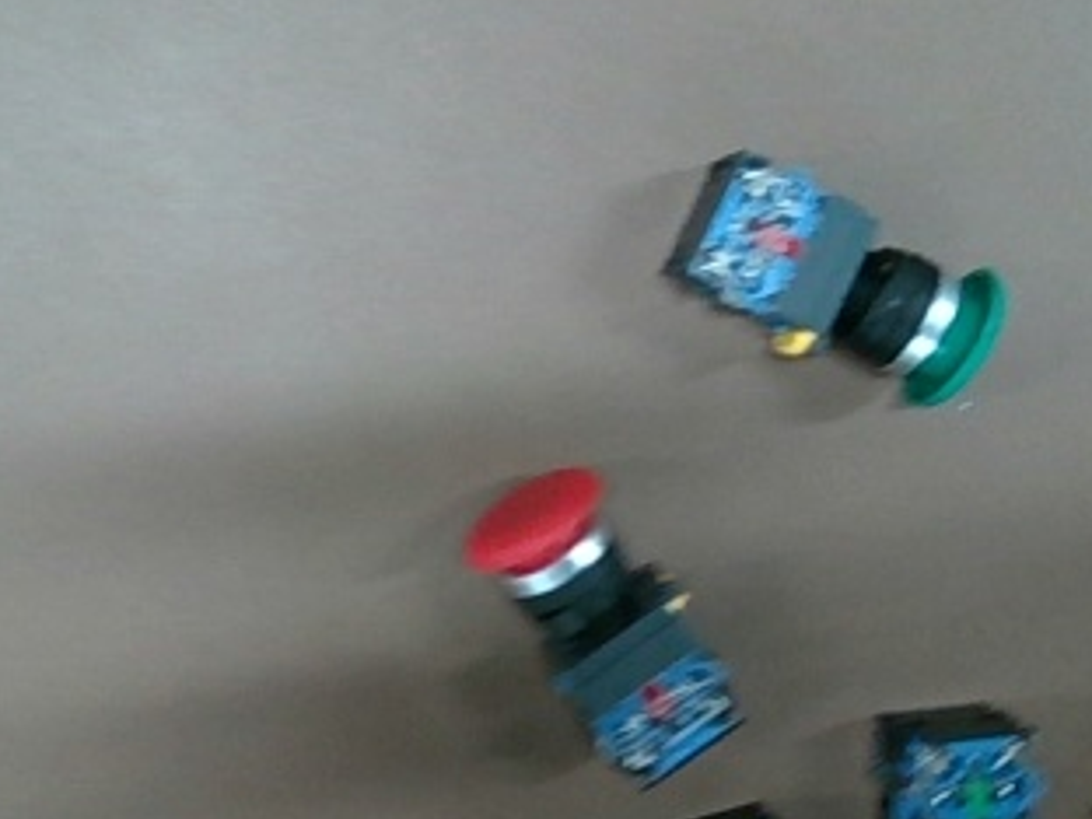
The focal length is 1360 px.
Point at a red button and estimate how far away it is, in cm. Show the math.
Location: (551, 512)
Edge pixels: (482, 568), (594, 473)
Apparent size = √((594 - 482)² + (568 - 473)²) = 147 px
Actual size ≈ 3.6 cm
Distance from the camera = focal length × actual size / apparent size = 1360 × 3.6 / 147 = 33.3 cm
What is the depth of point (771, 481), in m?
0.365
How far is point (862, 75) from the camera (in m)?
0.350
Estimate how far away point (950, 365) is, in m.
0.332
